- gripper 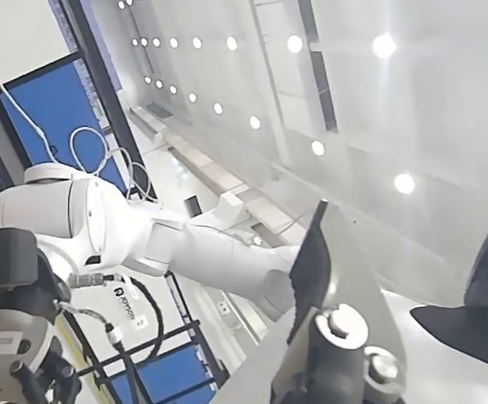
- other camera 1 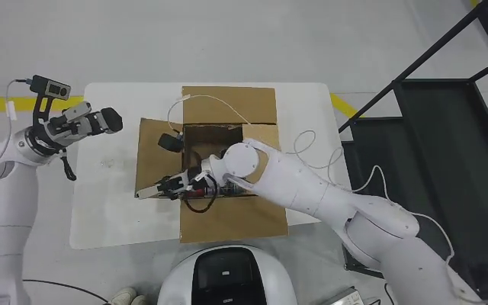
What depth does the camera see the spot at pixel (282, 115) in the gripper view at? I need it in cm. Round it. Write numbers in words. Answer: Six hundred thirty-eight centimetres.
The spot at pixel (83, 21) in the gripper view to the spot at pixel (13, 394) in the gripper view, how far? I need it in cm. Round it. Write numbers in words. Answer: Eighty-nine centimetres.
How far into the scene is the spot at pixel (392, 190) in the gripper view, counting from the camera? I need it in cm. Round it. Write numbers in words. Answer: Five hundred seventy-five centimetres.
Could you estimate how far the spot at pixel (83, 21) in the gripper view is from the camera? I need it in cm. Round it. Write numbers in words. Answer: Ninety-one centimetres.
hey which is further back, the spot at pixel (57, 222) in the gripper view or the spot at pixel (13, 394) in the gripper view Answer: The spot at pixel (57, 222) in the gripper view.
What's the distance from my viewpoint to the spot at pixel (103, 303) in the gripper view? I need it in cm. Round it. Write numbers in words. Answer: Three hundred forty-five centimetres.
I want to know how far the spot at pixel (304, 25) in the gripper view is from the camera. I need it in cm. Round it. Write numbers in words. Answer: Five hundred fifty-five centimetres.
